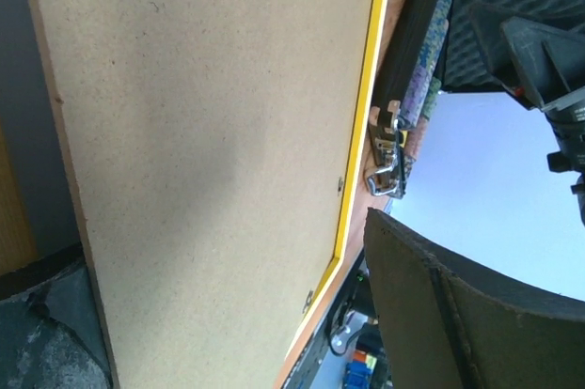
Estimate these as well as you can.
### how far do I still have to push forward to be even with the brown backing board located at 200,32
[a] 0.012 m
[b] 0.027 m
[b]

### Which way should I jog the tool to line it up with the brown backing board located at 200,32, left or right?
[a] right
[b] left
[b]

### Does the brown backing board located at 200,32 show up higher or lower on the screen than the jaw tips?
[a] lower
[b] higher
[b]

